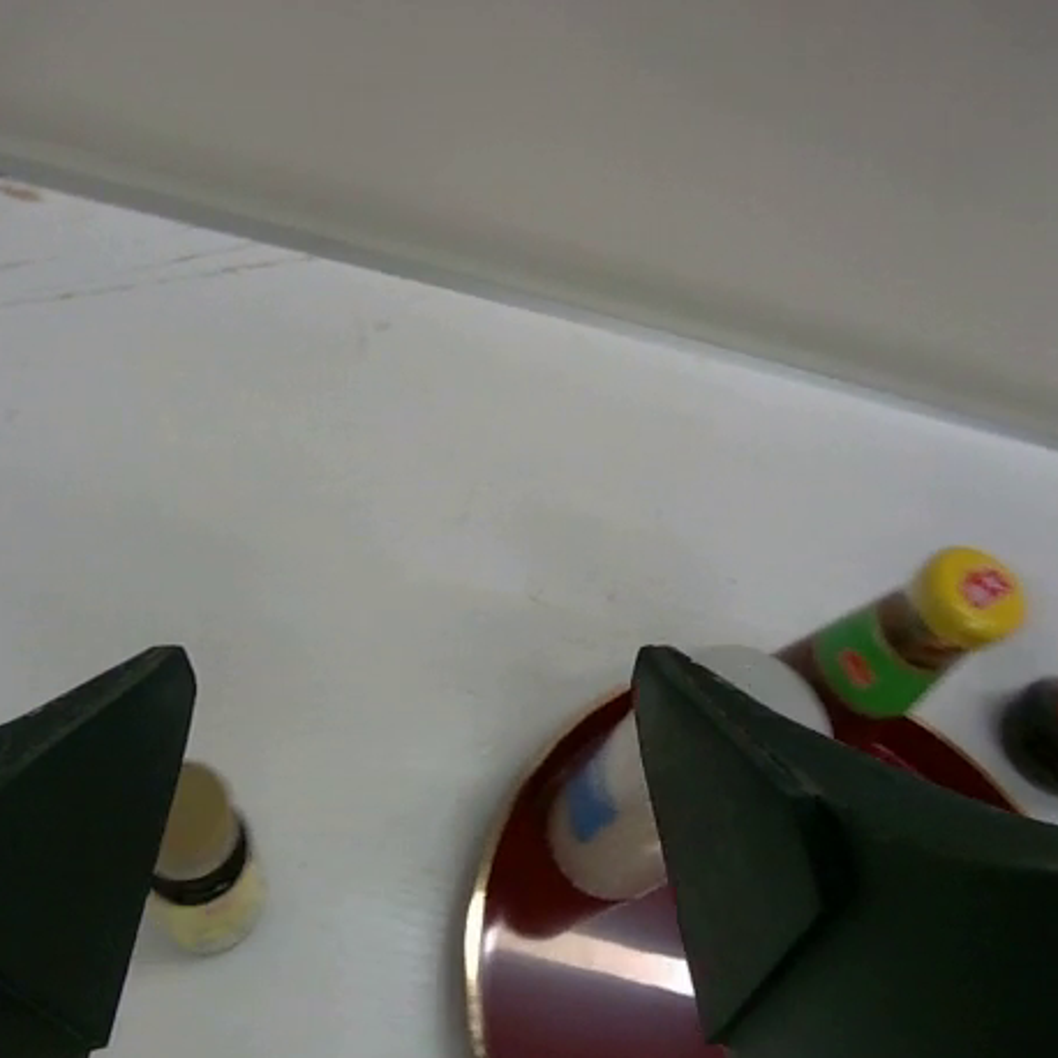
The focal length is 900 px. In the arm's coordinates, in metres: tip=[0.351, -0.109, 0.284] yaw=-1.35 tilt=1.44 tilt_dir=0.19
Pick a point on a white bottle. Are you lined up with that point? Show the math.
White bottle: at (601, 821)
Spot straight below the gripper: (301, 942)
Gap right in the picture ≈ 0.106 m
Gap up in the picture ≈ 0.034 m
Picture right, in the arm's axes = (cos(yaw), sin(yaw)) = (cos(-1.35), sin(-1.35)) = (0.219, -0.976)
Picture up, in the arm's axes = (-sin(yaw), cos(yaw)) = (0.976, 0.219)
Move = gap right × picture right + gap up × picture up = 0.106 × (0.219, -0.976) + 0.034 × (0.976, 0.219) = (0.056, -0.096) m
Goal = tip + move = (0.351, -0.109) + (0.056, -0.096) = (0.407, -0.205) m
Length of the move = √(0.056² + (-0.096)²) = 0.111 m
Lined up (within 0.02 m)? 0.111 ≥ 0.02, so no
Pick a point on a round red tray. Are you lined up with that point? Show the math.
Round red tray: at (580, 1006)
Spot straight below the gripper: (301, 942)
Gap right in the picture ≈ 0.119 m
Gap up in the picture ≈ -0.023 m
Picture right, in the arm's axes = (cos(yaw), sin(yaw)) = (cos(-1.35), sin(-1.35)) = (0.219, -0.976)
Picture up, in the arm's axes = (-sin(yaw), cos(yaw)) = (0.976, 0.219)
Move = gap right × picture right + gap up × picture up = 0.119 × (0.219, -0.976) + (-0.023) × (0.976, 0.219) = (0.004, -0.121) m
Goal = tip + move = (0.351, -0.109) + (0.004, -0.121) = (0.355, -0.230) m
Length of the move = √(0.004² + (-0.121)²) = 0.121 m
Lined up (within 0.02 m)? 0.121 ≥ 0.02, so no
